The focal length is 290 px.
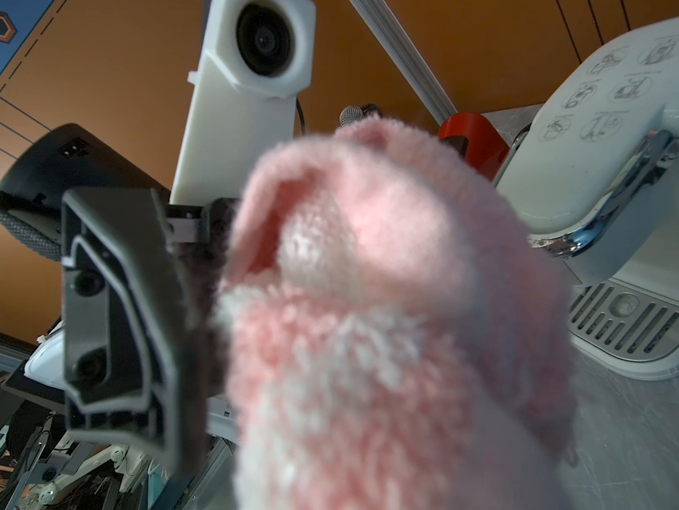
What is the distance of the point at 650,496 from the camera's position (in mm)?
260

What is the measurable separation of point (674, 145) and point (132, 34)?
0.766 metres

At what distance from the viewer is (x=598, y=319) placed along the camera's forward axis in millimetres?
331

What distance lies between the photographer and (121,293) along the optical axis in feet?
0.248

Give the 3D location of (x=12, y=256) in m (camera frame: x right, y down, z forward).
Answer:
(-0.633, 0.003, 0.556)

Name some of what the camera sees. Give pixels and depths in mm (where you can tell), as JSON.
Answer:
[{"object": "white coffee machine", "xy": [631, 130], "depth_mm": 183}, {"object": "cloth", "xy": [381, 308]}]

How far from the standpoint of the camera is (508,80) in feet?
2.045

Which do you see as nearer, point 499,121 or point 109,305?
point 109,305

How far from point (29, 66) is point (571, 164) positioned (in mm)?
796

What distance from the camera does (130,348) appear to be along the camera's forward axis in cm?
8.2

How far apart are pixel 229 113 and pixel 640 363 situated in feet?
1.361

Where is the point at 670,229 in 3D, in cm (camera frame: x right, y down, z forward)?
(27.7, -2.0, 24.1)

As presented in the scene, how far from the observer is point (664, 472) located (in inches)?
10.26

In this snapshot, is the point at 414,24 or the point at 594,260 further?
the point at 414,24

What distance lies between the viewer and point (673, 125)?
177 millimetres

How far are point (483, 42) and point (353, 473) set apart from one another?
29.79 inches

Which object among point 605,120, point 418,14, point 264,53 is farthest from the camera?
point 418,14

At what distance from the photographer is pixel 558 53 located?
513 millimetres
